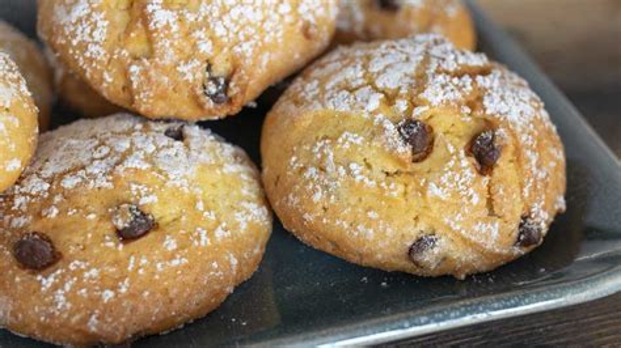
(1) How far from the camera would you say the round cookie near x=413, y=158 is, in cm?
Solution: Looks like 23.5 centimetres.
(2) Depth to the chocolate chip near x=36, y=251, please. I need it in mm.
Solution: Maybe 221 millimetres.
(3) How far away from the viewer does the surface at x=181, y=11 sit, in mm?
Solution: Depth: 242 millimetres.
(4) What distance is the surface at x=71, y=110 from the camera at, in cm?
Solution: The depth is 27.6 centimetres.
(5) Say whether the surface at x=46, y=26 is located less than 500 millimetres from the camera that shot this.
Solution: yes
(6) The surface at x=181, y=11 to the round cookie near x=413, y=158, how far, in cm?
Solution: Close to 5.7 centimetres.
